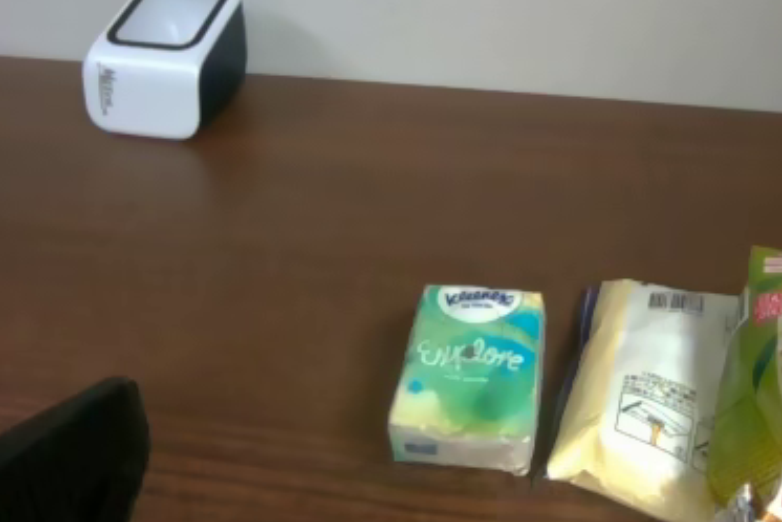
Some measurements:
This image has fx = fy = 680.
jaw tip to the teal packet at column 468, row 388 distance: 0.167 meters
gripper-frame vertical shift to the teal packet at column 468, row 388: down by 0.111 meters
